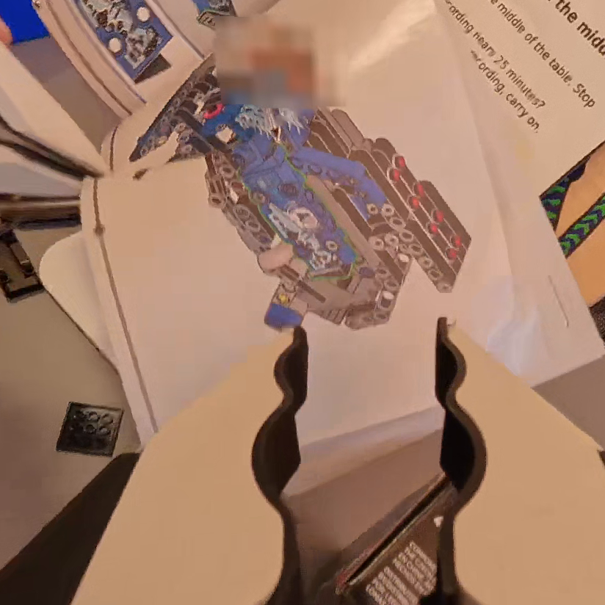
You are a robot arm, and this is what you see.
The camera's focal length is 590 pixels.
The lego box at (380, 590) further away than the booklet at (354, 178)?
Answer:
no
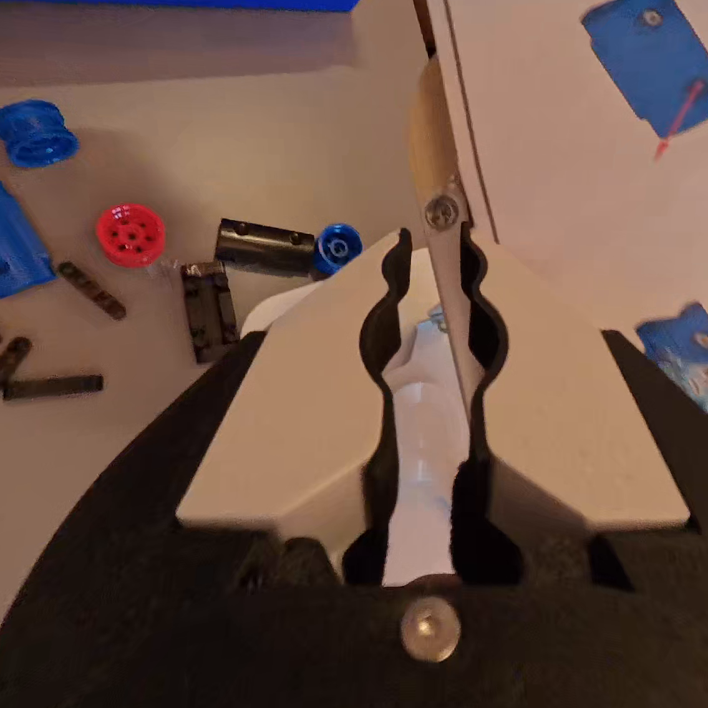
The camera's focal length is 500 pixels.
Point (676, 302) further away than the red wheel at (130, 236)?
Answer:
no
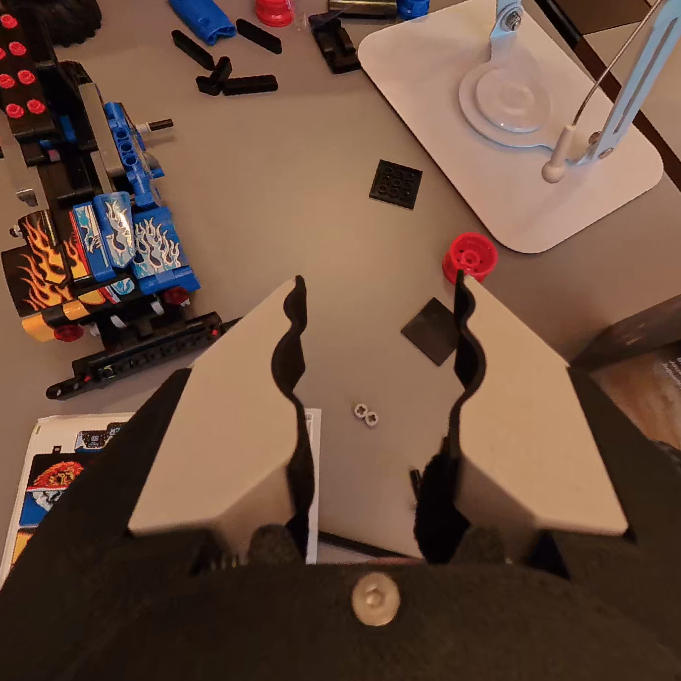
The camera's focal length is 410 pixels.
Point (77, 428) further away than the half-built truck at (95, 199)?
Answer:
yes
